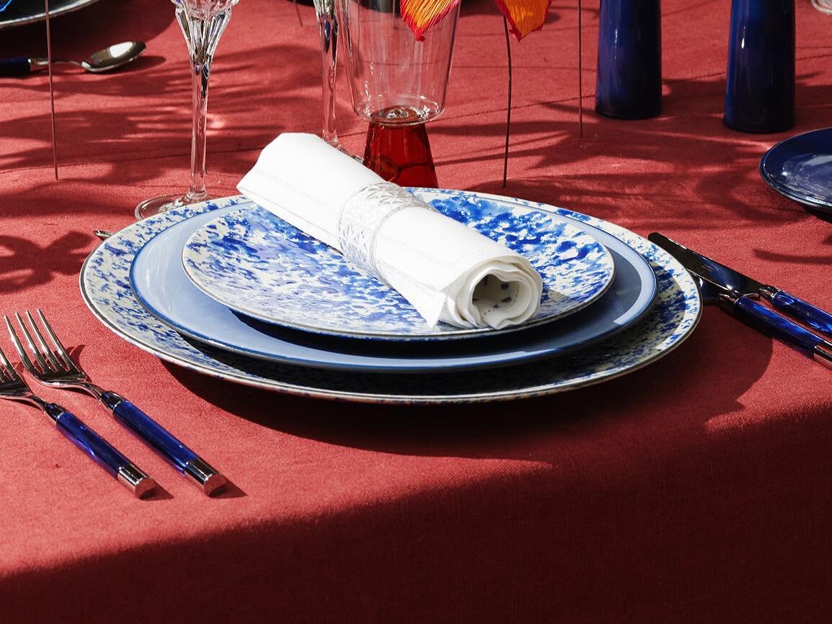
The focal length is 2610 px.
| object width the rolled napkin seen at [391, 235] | 0.04 m |
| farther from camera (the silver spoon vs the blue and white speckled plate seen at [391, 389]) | The silver spoon |
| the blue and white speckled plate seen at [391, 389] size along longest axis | 0.29 m |
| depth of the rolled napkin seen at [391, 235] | 1.33 m |
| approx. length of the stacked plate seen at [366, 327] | 0.31 m |
